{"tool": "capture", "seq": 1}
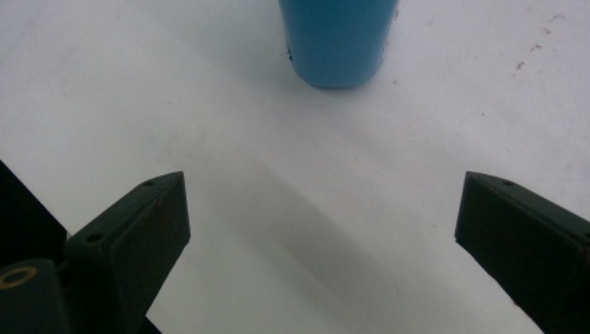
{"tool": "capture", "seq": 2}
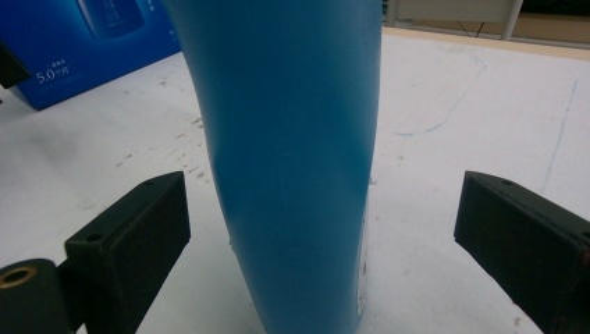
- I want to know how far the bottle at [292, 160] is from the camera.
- 67 mm.
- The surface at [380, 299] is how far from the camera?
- 137 mm.
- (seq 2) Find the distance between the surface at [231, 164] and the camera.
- 73 mm.
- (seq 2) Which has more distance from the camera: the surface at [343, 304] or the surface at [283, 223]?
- The surface at [343, 304].
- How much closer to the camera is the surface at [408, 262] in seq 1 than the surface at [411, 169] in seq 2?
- 66 mm.
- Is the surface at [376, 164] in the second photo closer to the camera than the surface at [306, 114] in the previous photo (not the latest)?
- No.
